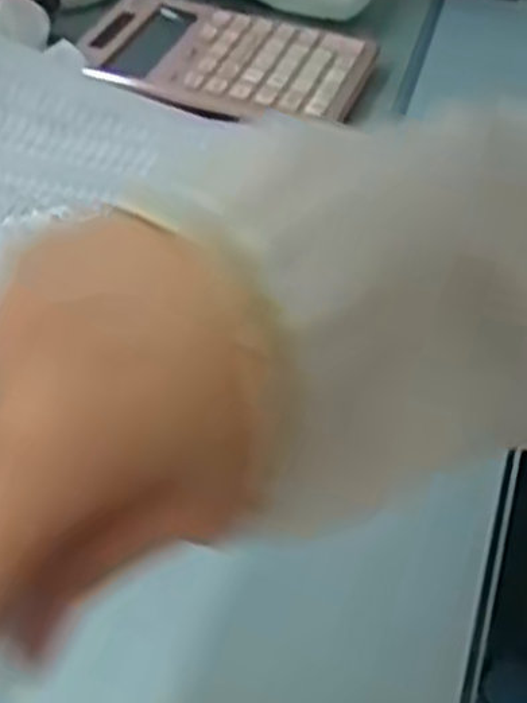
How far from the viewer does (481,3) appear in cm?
70.4

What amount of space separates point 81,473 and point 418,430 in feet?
0.264

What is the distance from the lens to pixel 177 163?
0.538 meters

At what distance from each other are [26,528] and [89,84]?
1.453ft

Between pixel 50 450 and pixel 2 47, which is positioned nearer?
pixel 50 450

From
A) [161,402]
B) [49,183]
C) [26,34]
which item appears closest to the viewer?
[161,402]

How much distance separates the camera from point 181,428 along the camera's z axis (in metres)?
0.174

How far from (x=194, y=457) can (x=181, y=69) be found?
0.457 meters

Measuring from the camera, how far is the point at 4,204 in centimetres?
50.8

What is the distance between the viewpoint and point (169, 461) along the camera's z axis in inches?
6.93

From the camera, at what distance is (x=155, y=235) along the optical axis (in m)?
0.191

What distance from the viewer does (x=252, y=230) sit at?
0.616 ft

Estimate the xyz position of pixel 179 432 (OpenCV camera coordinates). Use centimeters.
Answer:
(-1.5, 1.5, 17.4)

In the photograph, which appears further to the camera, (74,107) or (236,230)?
(74,107)

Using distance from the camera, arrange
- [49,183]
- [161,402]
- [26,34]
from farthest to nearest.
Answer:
[26,34] → [49,183] → [161,402]

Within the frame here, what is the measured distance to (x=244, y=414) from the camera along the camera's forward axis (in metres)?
0.176

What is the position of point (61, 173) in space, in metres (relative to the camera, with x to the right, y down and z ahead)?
(-0.113, -0.100, 0.532)

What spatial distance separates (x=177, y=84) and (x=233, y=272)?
43.0 centimetres

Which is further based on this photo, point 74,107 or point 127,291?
point 74,107

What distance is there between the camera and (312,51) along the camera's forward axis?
59.8cm

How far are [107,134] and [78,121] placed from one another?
2.2 cm

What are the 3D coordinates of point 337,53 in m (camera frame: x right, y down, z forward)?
(0.045, -0.185, 0.601)

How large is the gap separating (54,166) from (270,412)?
1.297 ft
